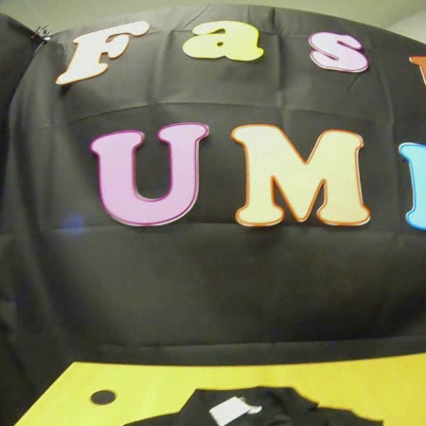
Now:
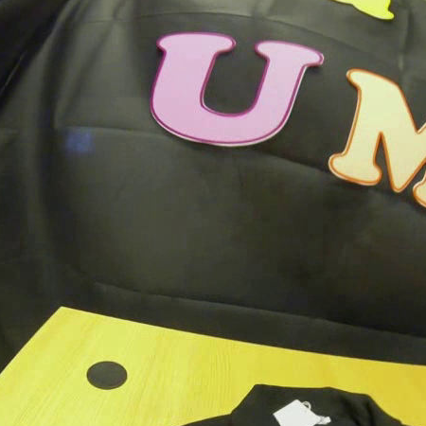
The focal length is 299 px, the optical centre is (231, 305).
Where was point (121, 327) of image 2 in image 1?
[115, 369]
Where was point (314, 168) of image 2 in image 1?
[229, 223]
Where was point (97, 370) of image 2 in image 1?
[94, 401]
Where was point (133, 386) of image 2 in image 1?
[120, 402]
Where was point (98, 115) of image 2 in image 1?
[69, 214]
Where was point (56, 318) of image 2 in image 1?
[69, 370]
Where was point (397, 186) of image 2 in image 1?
[301, 217]
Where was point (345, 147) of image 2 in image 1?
[245, 199]
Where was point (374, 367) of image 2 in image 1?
[319, 367]
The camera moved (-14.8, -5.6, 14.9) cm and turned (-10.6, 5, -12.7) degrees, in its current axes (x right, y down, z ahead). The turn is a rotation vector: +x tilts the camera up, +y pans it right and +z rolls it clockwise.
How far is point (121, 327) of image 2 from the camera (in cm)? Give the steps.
Match in image 1: (115, 369)
Lens distortion: too large to triangulate
Depth by eye ≈ 42.3 cm
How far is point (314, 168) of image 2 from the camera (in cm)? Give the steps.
Match in image 1: (229, 223)
Lens distortion: too large to triangulate
Depth by eye ≈ 47.5 cm
